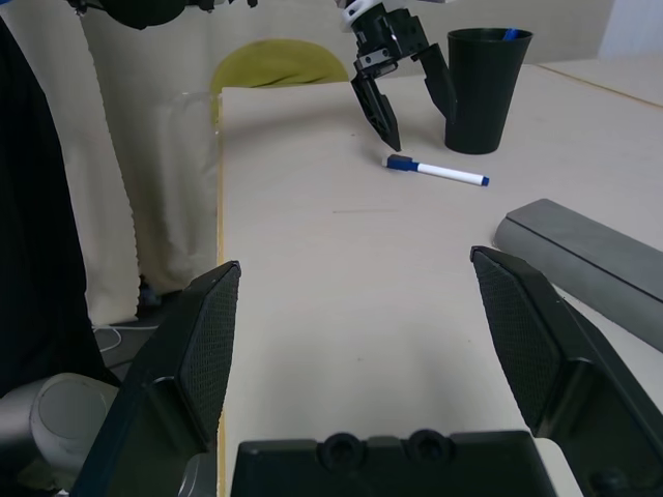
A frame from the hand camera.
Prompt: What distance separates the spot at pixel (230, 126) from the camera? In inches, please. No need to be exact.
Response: It's about 22 inches away.

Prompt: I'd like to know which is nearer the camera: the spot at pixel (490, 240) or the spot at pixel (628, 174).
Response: The spot at pixel (490, 240) is the nearer one.

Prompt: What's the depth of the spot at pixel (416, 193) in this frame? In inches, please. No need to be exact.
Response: I'd say 15 inches.

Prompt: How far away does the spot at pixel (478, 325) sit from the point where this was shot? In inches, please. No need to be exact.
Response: 10 inches, roughly.

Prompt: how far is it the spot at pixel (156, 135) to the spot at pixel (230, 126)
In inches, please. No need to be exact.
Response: Straight line: 28 inches.

